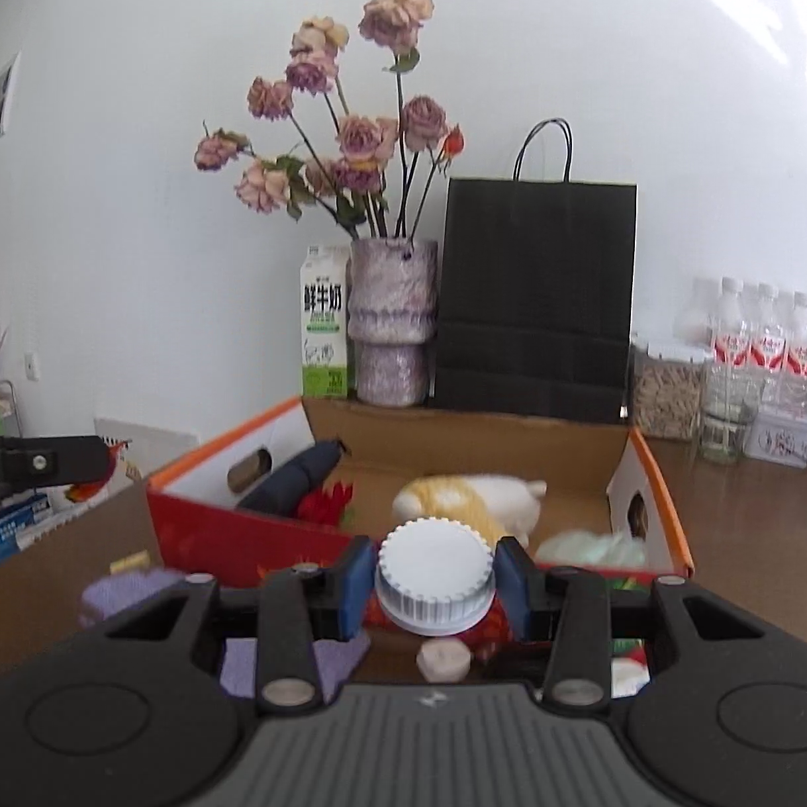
Operator: When shrinking the frame from the right edge only, which survives the crop longest, the plush toy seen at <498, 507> or the white plastic bottle seen at <766, 331>?
Robot: the plush toy
Operator: If the robot finishes with the plush toy and moves on to the white plastic bottle seen at <766, 331>, is its sideways motion in the image to the right or left?
Robot: right
Operator: Suppose a lens blur is added that grows stronger with distance from the camera. Which of the plush toy or the white cap seen at <435, 567> would be less blurred?
Robot: the white cap
